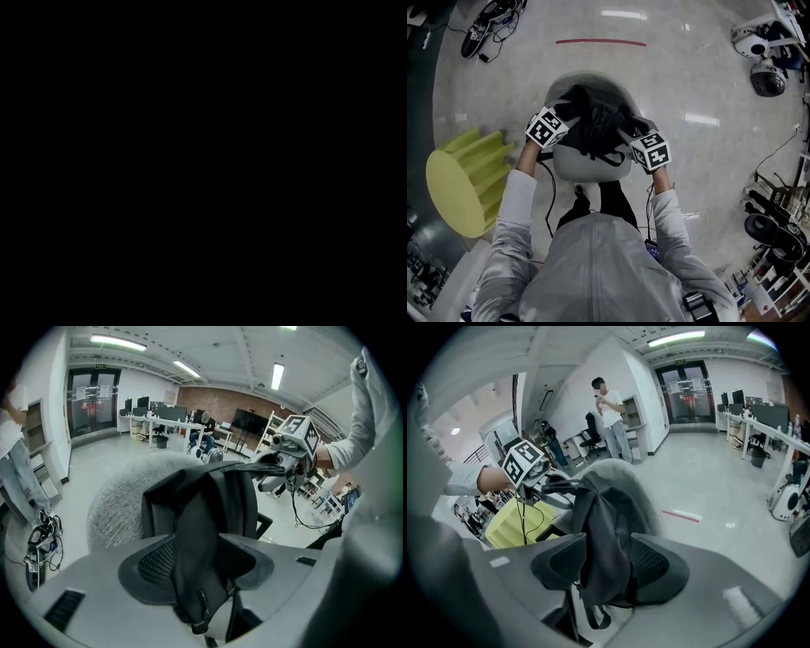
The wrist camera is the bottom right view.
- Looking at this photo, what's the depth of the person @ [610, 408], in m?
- 1.268 meters
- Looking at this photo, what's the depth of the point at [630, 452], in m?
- 1.755 meters
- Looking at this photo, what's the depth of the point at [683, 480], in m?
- 1.125 meters
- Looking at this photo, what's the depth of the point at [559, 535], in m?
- 0.388 meters
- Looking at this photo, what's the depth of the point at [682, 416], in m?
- 2.547 meters
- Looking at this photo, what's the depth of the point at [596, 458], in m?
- 2.239 meters
